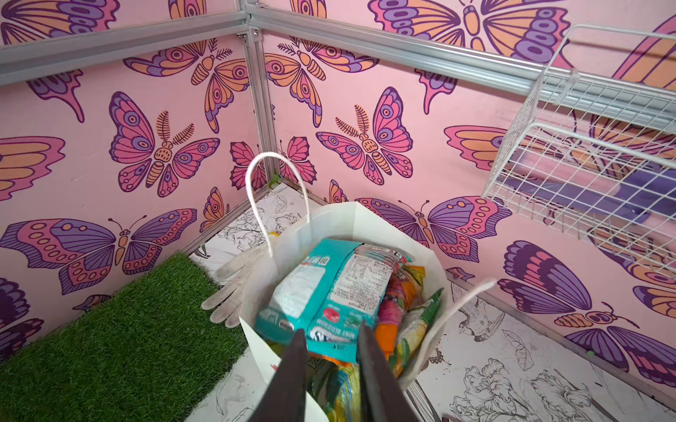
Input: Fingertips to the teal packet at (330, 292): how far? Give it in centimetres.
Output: 15.0
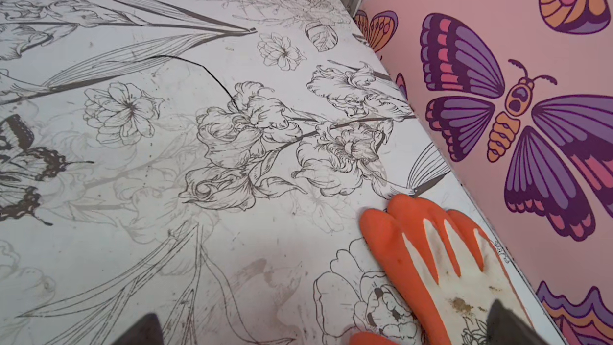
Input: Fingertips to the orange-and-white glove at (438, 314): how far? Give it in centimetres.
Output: 15.2
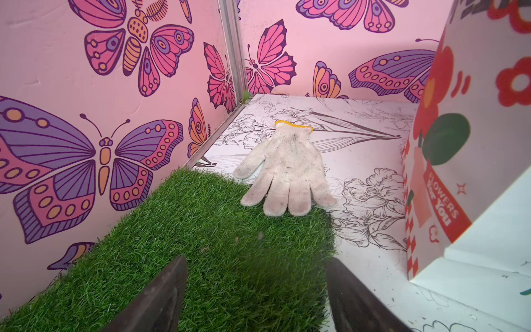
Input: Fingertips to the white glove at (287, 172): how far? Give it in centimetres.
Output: 20.9
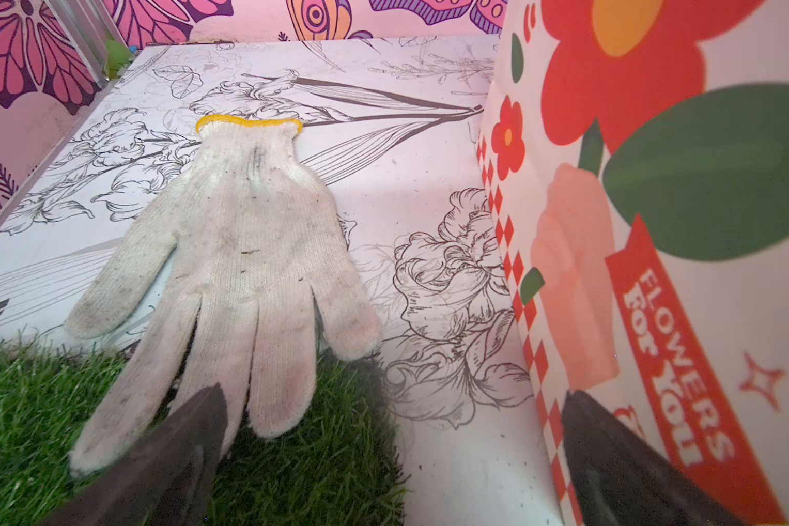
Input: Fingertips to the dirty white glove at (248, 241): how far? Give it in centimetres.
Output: 14.2
